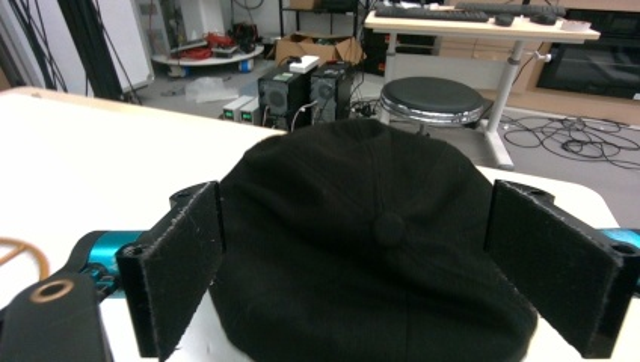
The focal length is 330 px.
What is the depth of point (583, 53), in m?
2.009
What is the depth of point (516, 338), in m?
0.160
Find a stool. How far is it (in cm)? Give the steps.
Pixel: (433, 101)
Edge pixels: (382, 105), (483, 105)
Size in the image = 483 − 382 = 101 px
Actual size ≈ 29.6 cm
Depth = focal length × actual size / size in the image = 330 × 29.6 / 101 = 96.7 cm
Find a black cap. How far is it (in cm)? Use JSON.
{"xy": [363, 249], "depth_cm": 18.5}
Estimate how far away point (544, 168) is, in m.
1.565
